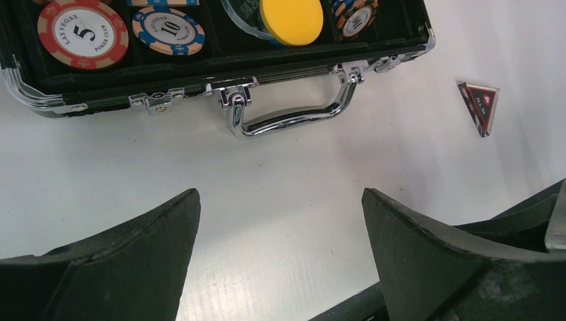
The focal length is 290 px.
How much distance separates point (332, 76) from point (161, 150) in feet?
0.50

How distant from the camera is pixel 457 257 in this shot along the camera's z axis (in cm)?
6.9

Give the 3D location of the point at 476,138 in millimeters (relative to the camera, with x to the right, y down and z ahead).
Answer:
(225, -27, 333)

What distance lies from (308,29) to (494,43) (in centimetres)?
31.3

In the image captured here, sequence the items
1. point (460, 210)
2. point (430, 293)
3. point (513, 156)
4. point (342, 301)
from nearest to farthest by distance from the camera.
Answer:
point (430, 293) → point (342, 301) → point (460, 210) → point (513, 156)

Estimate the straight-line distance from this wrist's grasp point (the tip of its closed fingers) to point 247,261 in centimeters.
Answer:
7.6

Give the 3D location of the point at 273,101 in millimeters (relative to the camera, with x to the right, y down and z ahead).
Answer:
(-9, -46, 222)

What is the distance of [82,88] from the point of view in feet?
0.45

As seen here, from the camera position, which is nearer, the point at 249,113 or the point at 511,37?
the point at 249,113

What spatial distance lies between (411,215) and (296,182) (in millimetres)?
125

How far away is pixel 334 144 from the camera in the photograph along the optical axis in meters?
0.24

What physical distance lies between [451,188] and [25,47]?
1.169ft

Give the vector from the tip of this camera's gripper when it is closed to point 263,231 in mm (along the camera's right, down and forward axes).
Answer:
(-14, 33, 57)

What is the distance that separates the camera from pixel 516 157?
370 millimetres

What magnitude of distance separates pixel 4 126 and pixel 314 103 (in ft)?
0.64

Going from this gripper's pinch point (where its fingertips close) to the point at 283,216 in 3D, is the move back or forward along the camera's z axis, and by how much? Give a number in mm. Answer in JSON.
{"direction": "forward", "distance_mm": 65}

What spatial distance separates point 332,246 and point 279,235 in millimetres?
48

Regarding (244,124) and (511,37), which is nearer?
(244,124)

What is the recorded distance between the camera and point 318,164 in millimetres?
233

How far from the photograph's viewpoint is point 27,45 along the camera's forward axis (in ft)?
0.45

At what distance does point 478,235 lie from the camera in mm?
215

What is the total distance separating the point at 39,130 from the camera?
0.512 ft

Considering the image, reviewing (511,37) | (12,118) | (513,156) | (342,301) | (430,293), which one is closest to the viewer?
(430,293)

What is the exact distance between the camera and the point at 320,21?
21.2 centimetres

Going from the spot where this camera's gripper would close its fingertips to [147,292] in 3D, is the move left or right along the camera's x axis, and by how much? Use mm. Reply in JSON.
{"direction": "left", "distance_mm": 42}

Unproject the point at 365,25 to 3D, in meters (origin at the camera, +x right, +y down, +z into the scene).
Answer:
(0.068, -0.115, 0.240)

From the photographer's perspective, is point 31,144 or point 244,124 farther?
point 244,124
